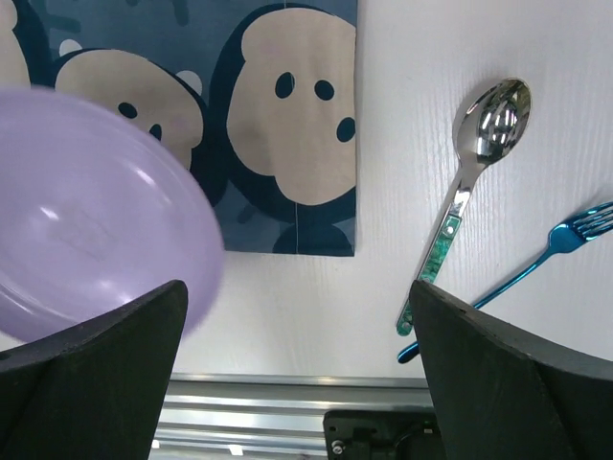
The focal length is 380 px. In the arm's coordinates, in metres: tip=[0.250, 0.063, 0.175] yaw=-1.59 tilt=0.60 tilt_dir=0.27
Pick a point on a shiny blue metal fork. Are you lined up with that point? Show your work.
Shiny blue metal fork: pixel (579, 229)
Spot straight below the gripper: (338, 200)
Gap right in the picture ≈ 0.179 m
Gap up in the picture ≈ -0.014 m
Picture right, in the arm's axes = (cos(yaw), sin(yaw)) = (cos(-1.59), sin(-1.59)) = (-0.019, -1.000)
Picture up, in the arm's axes = (-sin(yaw), cos(yaw)) = (1.000, -0.019)
Move = gap right × picture right + gap up × picture up = 0.179 × (-0.019, -1.000) + (-0.014) × (1.000, -0.019) = (-0.017, -0.179) m
New position = tip + move = (0.250, 0.063) + (-0.017, -0.179) = (0.233, -0.116) m
Length of the move = √((-0.017)² + (-0.179)²) = 0.180 m
Lined up (within 0.02 m)? 0.180 ≥ 0.02, so no
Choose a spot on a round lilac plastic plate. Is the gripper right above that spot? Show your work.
Round lilac plastic plate: pixel (107, 220)
Spot straight below the gripper: (338, 200)
Gap right in the picture ≈ -0.157 m
Gap up in the picture ≈ -0.007 m
Picture right, in the arm's axes = (cos(yaw), sin(yaw)) = (cos(-1.59), sin(-1.59)) = (-0.019, -1.000)
Picture up, in the arm's axes = (-sin(yaw), cos(yaw)) = (1.000, -0.019)
Move = gap right × picture right + gap up × picture up = -0.157 × (-0.019, -1.000) + (-0.007) × (1.000, -0.019) = (-0.004, 0.157) m
New position = tip + move = (0.250, 0.063) + (-0.004, 0.157) = (0.246, 0.220) m
Length of the move = √((-0.004)² + 0.157²) = 0.157 m
Lined up (within 0.02 m)? 0.157 ≥ 0.02, so no
